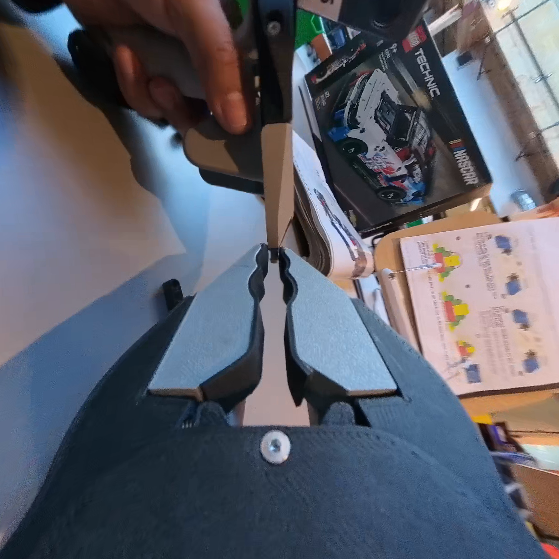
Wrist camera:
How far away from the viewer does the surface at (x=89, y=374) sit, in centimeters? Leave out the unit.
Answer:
12
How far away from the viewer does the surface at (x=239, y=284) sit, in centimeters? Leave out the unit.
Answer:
10
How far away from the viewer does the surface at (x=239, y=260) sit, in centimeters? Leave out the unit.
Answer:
12
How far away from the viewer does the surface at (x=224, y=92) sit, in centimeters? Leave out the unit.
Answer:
12
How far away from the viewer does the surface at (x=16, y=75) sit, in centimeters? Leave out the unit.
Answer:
12
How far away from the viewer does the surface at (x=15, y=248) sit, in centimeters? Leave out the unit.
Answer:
11
